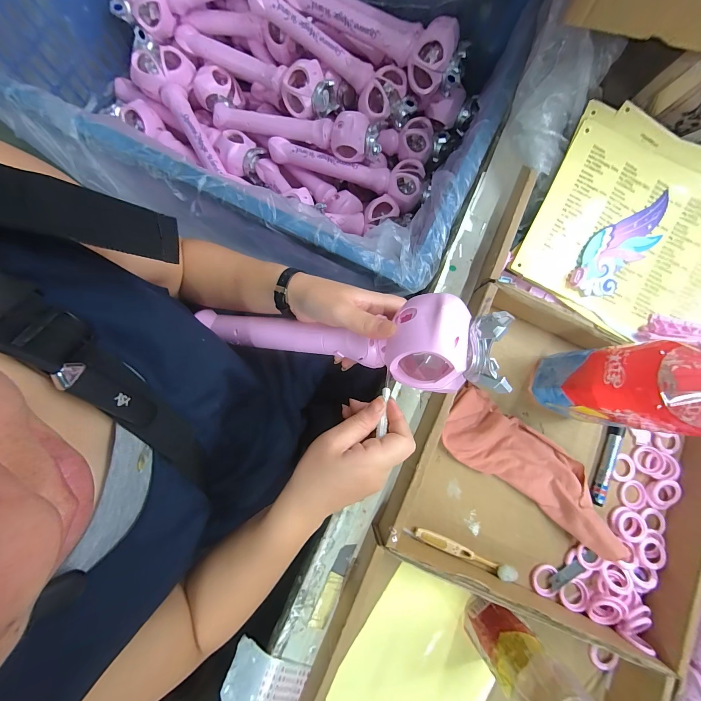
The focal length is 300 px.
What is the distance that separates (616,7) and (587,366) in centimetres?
36.5

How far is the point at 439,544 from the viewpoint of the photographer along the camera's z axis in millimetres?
384

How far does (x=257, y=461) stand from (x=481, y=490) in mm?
302

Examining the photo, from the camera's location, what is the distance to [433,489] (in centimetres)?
40.1

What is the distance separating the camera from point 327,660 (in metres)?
0.332

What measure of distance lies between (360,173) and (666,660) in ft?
2.853

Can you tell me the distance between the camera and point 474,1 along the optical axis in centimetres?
56.1

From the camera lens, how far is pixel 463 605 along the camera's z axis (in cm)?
38.0

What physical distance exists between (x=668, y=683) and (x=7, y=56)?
1.278m

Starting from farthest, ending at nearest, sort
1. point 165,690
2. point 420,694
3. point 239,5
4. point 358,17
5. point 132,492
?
point 239,5, point 358,17, point 420,694, point 165,690, point 132,492

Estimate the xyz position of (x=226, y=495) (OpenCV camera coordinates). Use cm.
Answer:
(-15.2, 17.7, 37.3)

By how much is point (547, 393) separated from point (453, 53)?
2.027 ft

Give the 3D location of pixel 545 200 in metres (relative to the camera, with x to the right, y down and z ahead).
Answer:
(0.260, -0.200, 0.405)

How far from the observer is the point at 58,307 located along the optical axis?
182 mm

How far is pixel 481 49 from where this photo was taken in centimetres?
61.3

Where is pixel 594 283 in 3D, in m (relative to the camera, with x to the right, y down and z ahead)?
(0.327, -0.090, 0.408)

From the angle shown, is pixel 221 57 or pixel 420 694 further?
pixel 221 57

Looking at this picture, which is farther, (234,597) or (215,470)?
(215,470)

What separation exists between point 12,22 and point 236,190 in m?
0.524

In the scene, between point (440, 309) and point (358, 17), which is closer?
point (440, 309)

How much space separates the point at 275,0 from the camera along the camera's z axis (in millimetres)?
554

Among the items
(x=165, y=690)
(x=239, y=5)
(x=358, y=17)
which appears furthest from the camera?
(x=239, y=5)

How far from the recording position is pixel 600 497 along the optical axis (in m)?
0.402
